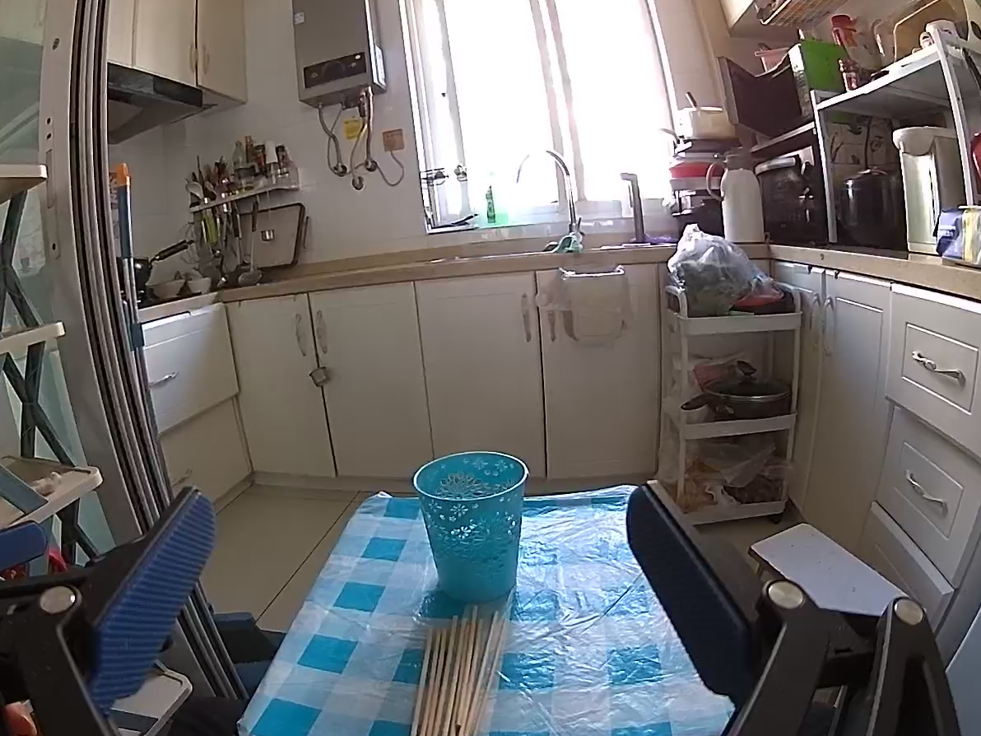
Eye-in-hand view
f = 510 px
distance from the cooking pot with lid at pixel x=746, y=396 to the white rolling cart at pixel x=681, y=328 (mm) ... 270
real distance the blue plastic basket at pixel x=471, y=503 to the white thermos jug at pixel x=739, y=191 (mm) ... 1349
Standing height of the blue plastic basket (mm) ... 152
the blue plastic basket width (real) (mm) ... 109
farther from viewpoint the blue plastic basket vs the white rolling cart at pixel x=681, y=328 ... white rolling cart
